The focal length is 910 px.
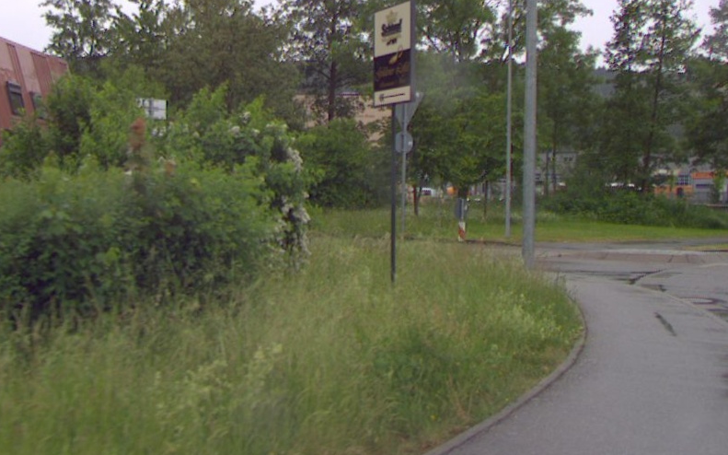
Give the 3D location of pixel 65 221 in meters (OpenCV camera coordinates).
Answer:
(-2.00, -0.04, 5.91)

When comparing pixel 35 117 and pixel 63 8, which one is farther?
pixel 63 8

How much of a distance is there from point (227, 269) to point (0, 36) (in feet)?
115

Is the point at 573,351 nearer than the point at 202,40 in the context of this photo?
Yes

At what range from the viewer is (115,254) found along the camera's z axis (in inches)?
241

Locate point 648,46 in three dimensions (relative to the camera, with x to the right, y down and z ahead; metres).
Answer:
(14.30, -9.03, 50.70)

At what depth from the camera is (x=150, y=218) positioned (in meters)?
6.52

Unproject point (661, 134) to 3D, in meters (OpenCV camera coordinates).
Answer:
(15.39, -4.78, 52.54)

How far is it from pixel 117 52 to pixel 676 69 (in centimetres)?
2853

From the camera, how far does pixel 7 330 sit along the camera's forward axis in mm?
5334

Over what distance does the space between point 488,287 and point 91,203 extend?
4.20 metres

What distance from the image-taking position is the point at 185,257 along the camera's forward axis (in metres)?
6.67

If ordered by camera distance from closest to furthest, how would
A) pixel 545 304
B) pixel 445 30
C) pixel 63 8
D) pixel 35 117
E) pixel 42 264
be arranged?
pixel 42 264 < pixel 545 304 < pixel 35 117 < pixel 445 30 < pixel 63 8

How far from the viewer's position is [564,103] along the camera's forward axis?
2248 inches

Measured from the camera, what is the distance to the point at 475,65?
1833 inches

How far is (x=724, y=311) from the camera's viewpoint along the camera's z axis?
11701 millimetres

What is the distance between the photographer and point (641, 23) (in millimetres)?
50303

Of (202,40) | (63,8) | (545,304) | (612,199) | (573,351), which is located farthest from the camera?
(63,8)

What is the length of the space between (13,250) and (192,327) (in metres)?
1.30

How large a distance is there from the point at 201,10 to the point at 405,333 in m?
10.3

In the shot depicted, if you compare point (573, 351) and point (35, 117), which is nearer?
point (573, 351)

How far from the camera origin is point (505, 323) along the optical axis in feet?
25.3

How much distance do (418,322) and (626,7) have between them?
47.5 m
